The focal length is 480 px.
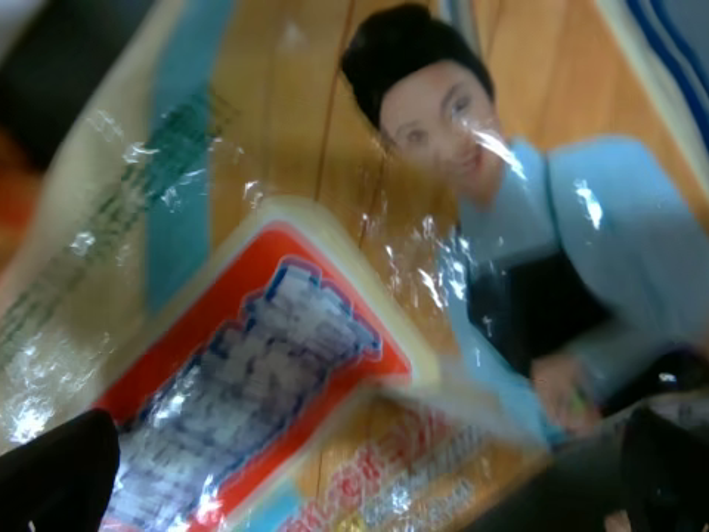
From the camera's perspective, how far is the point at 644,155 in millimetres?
98

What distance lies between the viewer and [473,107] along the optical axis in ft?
0.311

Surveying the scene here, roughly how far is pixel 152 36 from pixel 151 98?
0.011 meters

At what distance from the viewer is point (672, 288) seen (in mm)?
108

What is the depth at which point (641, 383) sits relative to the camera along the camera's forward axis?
0.373ft

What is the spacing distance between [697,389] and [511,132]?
78 millimetres

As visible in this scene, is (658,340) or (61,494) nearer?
(61,494)

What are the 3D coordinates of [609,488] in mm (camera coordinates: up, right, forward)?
(-58, 67, 124)

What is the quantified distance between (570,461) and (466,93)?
0.331 ft

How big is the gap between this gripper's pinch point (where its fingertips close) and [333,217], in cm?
4.4

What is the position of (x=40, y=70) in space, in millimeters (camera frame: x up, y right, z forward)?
(39, -62, 95)

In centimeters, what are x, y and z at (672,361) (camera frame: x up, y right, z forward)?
(-2.3, 7.6, 11.3)

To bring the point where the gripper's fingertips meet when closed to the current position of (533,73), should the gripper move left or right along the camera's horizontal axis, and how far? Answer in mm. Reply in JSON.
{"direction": "right", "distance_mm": 35}

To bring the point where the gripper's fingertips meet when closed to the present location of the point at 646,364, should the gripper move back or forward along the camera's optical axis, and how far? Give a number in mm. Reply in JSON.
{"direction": "forward", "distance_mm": 18}

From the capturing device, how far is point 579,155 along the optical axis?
99 millimetres

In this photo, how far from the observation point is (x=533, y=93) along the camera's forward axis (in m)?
0.094

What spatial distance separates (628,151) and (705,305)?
1.65 inches

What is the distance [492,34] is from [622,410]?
0.301ft

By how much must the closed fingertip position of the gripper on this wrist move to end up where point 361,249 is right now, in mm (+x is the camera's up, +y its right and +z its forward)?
(38, 1, 6)

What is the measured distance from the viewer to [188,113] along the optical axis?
9.4 cm

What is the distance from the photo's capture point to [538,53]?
9.1cm

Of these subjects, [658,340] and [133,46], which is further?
[658,340]

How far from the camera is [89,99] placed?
97mm
